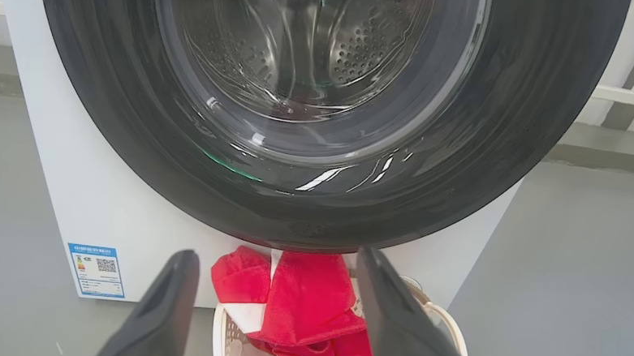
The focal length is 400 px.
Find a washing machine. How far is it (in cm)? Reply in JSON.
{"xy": [311, 75], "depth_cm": 46.0}
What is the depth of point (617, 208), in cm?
117.7
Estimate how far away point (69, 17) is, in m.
0.361
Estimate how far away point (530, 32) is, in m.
0.352
